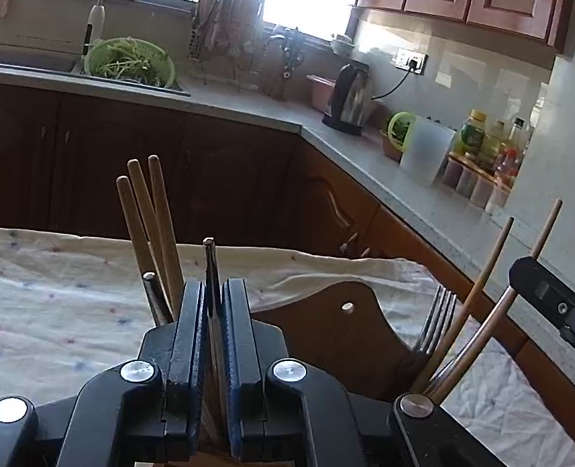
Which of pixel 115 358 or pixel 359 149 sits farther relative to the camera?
pixel 359 149

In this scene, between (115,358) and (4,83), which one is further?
(4,83)

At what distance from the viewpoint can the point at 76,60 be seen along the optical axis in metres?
1.248

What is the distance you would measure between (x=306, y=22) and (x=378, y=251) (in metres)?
1.403

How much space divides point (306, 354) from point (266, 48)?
4.897 ft

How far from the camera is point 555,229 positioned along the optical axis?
83.8 cm

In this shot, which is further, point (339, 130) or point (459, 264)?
point (339, 130)

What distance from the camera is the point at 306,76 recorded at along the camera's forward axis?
5.449 ft

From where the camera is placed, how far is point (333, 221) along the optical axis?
1096 mm

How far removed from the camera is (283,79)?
1.567 meters

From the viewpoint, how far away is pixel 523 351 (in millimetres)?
584

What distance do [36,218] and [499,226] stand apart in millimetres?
1318

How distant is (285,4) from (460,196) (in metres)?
1.274

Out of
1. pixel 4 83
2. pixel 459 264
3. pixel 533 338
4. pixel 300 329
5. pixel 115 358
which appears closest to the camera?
pixel 300 329

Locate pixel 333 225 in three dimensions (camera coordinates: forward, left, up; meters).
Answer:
(1.096, -0.123, 0.019)

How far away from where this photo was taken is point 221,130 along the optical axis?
1.188 metres

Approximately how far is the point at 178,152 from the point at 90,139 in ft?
0.863

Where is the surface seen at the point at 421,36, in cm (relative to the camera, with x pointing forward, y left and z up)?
(155.4, -60.0, 80.2)

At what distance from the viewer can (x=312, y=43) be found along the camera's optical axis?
1.791 m

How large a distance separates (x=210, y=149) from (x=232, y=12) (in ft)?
1.915

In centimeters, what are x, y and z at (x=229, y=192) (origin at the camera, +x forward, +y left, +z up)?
(130.4, 18.3, 12.9)

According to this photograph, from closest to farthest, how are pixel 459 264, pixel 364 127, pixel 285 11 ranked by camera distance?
pixel 459 264, pixel 364 127, pixel 285 11

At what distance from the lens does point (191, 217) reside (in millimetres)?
1300
